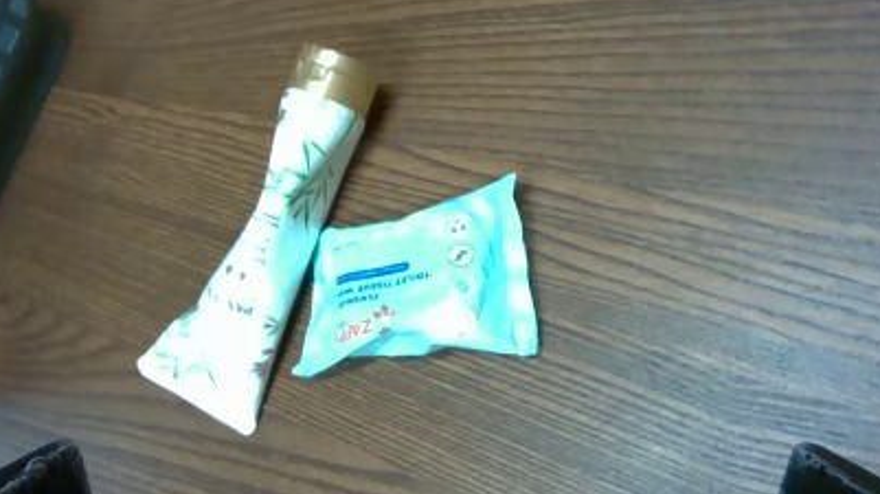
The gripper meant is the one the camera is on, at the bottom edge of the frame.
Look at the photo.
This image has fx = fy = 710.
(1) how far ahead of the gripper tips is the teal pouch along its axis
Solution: 23.0 cm from the fingertips.
